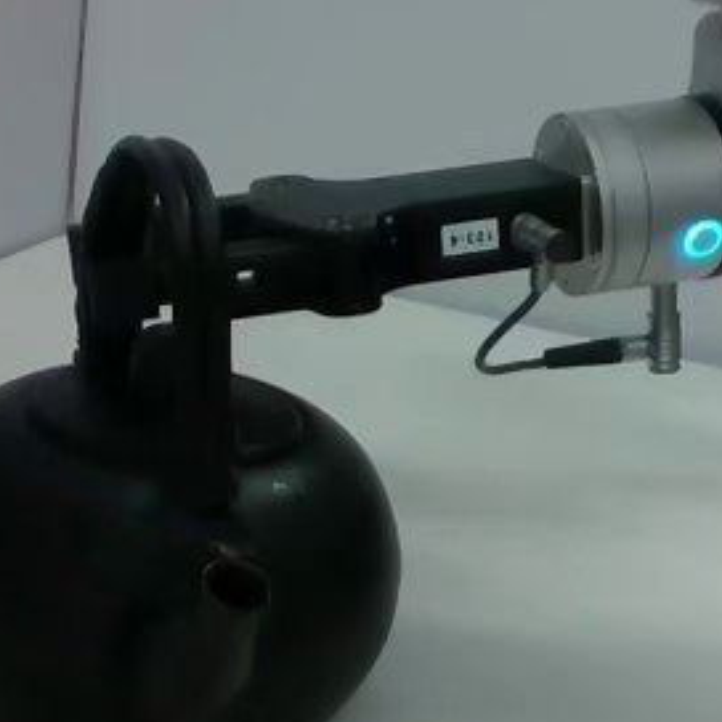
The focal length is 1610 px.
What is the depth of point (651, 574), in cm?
57.3
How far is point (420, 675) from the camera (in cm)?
48.2
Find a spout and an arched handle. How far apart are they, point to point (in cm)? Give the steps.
Spout: pixel (200, 662), depth: about 36.0 cm
Arched handle: pixel (152, 211), depth: about 38.6 cm
Offset across the image: about 10.5 cm
Depth offset = 38.6 - 36.0 = 2.6 cm
Total distance = sqrt(offset across the image^2 + depth offset^2) = sqrt(10.5^2 + 2.6^2) = 10.8 cm
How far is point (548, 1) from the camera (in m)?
0.802
